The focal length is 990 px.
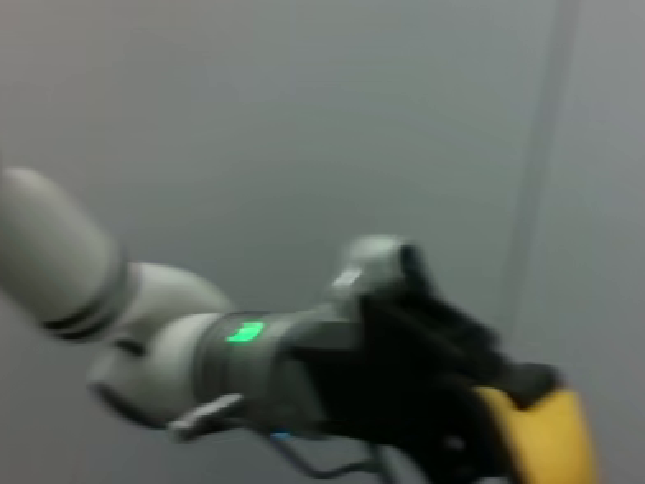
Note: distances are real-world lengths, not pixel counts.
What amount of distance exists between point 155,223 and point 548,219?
287 millimetres

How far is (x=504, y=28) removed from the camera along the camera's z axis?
70.0 cm

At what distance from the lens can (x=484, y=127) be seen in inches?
28.13

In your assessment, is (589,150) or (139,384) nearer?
(139,384)

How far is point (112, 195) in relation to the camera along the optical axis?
0.725 metres

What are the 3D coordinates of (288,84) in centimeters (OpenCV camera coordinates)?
(-2.3, -11.0, 70.8)

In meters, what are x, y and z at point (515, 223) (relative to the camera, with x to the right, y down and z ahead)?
(0.143, -0.014, 0.731)

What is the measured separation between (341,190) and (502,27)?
162 millimetres

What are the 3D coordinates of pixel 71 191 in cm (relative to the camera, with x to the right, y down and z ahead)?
(-17.5, -3.5, 72.3)

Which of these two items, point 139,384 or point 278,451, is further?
point 278,451

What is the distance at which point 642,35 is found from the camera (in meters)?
0.703

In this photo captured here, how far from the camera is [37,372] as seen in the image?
0.754 meters

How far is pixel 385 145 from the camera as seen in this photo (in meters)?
0.717

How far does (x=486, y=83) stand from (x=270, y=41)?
15.3 cm

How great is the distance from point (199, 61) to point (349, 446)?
307 mm

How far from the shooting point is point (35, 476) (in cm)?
77.1

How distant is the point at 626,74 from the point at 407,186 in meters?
0.176

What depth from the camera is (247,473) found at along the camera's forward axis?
2.539 ft

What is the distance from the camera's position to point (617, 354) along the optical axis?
0.755 meters

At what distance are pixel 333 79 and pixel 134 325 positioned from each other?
9.92 inches
